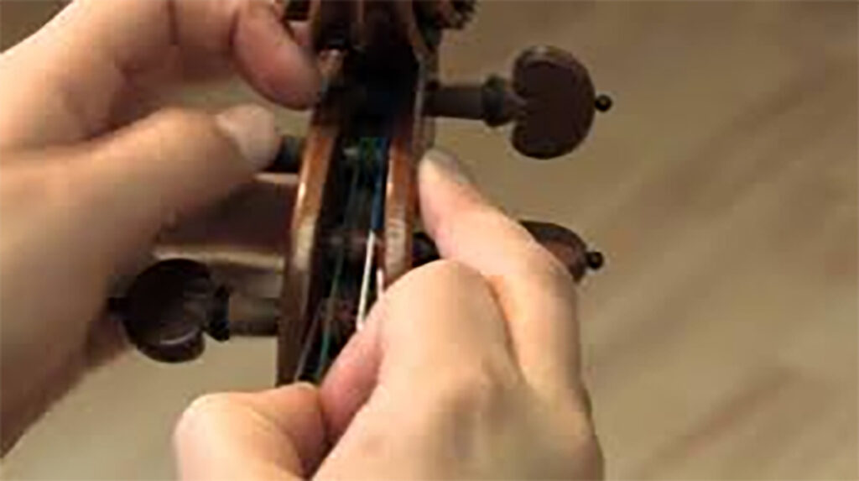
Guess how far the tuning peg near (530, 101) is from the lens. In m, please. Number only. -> 0.69
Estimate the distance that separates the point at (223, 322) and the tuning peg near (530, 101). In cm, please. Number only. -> 9
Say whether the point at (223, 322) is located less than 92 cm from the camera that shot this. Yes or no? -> Yes.
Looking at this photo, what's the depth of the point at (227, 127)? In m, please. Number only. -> 0.68
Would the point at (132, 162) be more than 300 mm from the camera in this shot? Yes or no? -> Yes.
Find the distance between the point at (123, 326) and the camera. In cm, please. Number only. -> 67
